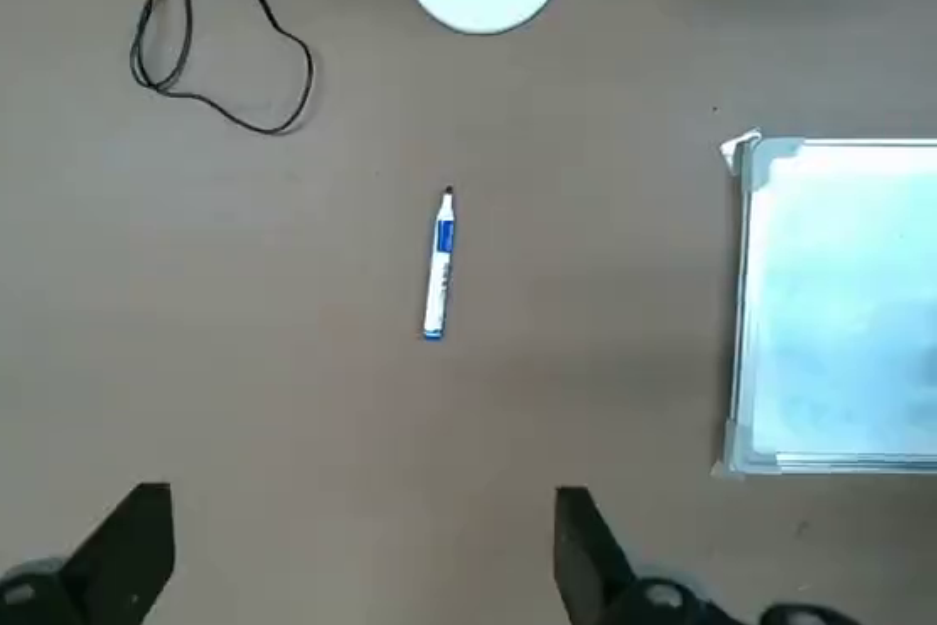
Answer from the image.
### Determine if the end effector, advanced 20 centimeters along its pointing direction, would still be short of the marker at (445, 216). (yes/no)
yes

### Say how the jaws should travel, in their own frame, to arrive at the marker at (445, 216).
right: 3.9 centimeters, up: 5.6 centimeters, forward: 43.5 centimeters

